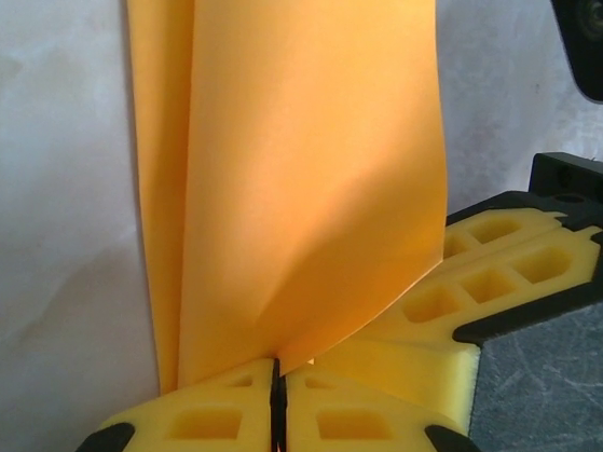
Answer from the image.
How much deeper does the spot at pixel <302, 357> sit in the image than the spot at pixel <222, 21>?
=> 0.02 metres
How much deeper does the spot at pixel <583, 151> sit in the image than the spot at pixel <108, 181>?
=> 0.19 metres
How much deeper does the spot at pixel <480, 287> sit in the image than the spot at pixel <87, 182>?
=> 0.03 metres
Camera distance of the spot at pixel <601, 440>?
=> 0.08 metres
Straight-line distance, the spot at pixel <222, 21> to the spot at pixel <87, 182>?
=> 0.03 metres
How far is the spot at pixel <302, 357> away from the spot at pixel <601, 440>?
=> 0.06 metres
